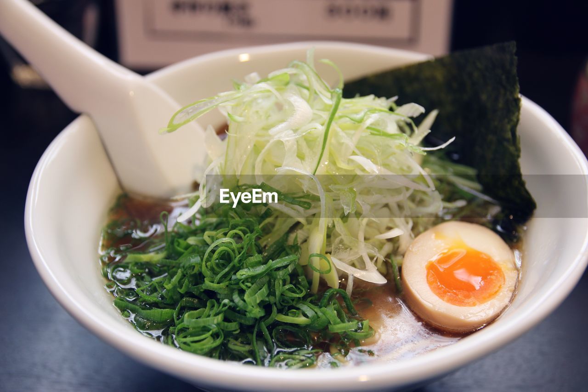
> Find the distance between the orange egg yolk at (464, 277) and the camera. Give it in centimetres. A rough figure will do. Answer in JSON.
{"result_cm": 29}
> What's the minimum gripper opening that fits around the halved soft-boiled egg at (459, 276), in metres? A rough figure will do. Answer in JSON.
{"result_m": 0.04}
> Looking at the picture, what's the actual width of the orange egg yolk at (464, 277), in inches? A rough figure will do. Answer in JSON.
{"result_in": 1}
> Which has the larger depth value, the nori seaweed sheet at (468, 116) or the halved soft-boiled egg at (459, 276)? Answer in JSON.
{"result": "nori seaweed sheet"}
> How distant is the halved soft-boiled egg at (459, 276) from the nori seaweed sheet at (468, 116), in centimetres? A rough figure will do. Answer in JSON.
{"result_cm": 9}
